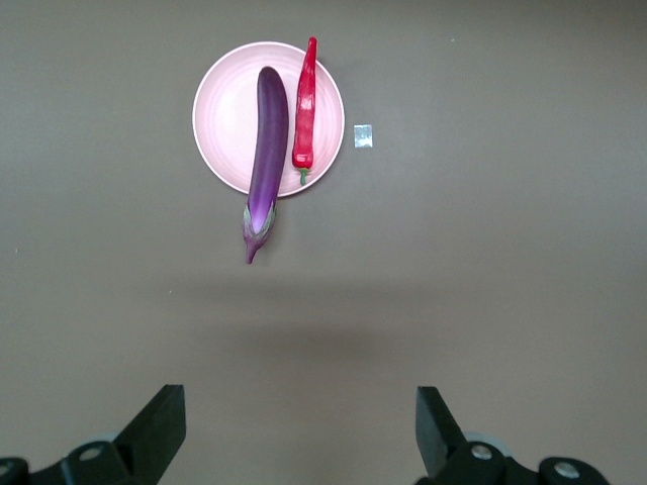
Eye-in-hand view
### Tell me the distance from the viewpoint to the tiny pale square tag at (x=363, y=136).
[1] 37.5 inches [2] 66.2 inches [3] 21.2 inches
3

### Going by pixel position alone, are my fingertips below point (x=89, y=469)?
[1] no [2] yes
1

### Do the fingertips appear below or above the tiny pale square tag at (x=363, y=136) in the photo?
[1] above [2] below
2

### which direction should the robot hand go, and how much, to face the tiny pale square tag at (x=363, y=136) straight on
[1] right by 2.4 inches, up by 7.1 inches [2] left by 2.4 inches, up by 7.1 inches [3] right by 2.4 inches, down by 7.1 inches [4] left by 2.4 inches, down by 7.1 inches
1

